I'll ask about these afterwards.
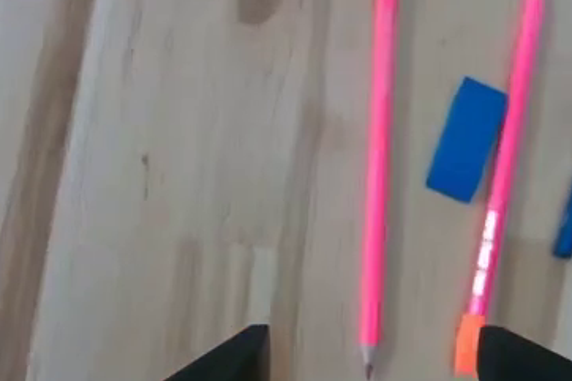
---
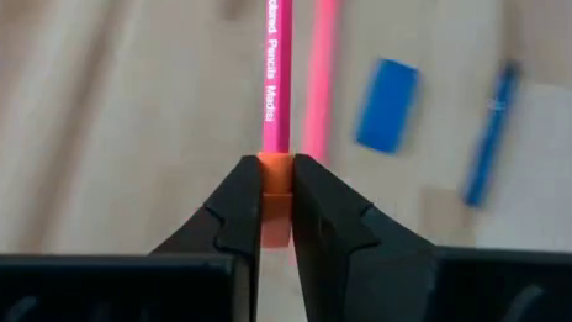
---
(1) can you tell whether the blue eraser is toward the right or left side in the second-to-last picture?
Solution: right
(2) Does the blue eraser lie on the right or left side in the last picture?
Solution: right
